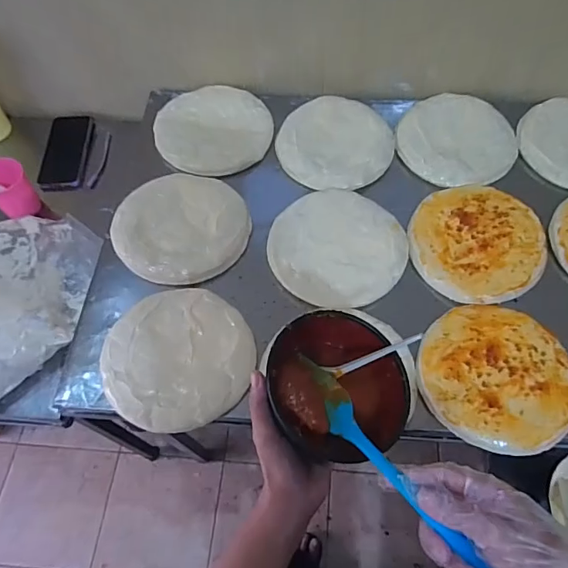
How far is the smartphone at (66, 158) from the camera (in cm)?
89.4
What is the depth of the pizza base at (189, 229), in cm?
70.1
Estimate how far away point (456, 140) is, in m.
0.776
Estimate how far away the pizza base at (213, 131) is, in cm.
80.2
